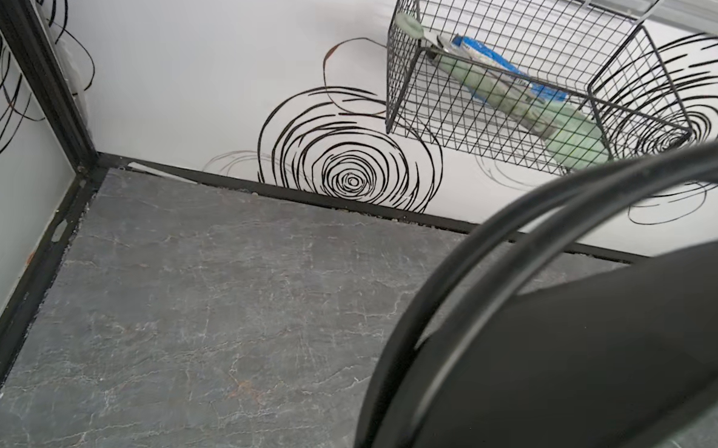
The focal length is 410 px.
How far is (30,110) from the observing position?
559 mm

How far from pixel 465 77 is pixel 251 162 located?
18.03 inches

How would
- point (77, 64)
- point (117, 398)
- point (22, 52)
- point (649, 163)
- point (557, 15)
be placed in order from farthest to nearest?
point (77, 64)
point (22, 52)
point (117, 398)
point (557, 15)
point (649, 163)

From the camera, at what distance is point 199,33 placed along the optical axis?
535mm

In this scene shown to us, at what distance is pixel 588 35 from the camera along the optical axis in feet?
1.507

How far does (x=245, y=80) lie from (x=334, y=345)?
0.373 m

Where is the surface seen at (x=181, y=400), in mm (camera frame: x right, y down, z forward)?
(-218, 204, 499)

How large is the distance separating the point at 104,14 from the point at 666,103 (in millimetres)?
754

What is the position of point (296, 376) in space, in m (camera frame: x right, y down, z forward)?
(-0.083, 0.193, 0.542)

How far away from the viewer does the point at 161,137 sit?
26.33 inches

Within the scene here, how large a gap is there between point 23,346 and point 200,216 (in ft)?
0.852

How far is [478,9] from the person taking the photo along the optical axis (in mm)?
446

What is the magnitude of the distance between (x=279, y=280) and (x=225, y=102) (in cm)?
26.0

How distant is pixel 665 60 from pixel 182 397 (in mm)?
725

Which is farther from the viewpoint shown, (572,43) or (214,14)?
(214,14)

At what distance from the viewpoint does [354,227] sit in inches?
27.09

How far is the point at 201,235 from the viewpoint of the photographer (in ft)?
2.038

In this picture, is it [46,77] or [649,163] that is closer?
[649,163]

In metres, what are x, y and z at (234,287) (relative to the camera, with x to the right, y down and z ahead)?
(-0.179, 0.087, 0.589)

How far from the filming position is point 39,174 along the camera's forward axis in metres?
0.594

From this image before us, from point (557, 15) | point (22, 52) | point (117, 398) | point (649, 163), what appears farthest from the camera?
point (22, 52)

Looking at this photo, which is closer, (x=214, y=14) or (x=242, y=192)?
(x=214, y=14)

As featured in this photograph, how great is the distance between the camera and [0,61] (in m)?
0.500
